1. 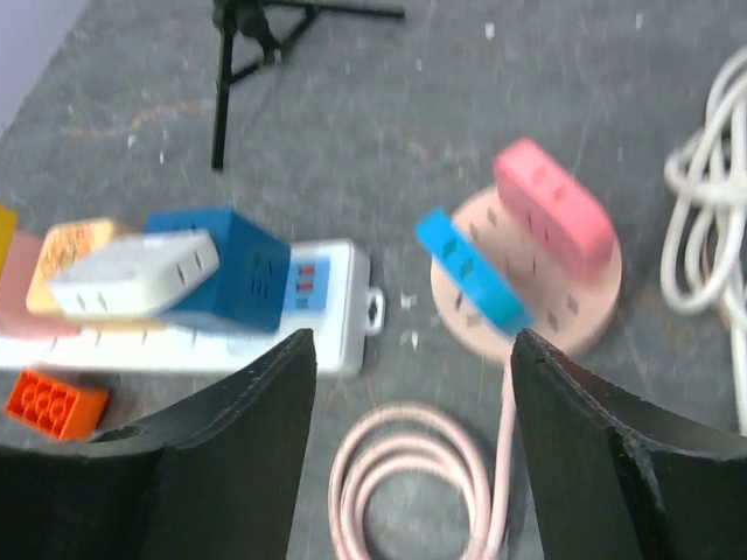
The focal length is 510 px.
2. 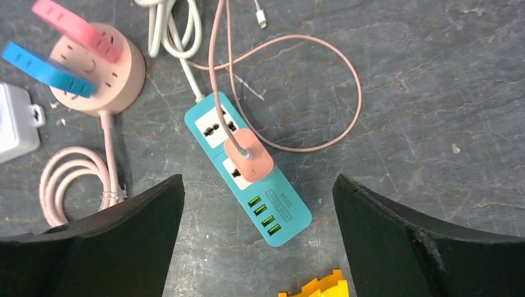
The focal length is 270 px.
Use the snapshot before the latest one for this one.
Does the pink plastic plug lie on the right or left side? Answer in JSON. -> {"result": "right"}
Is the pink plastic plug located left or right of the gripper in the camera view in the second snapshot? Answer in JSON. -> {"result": "left"}
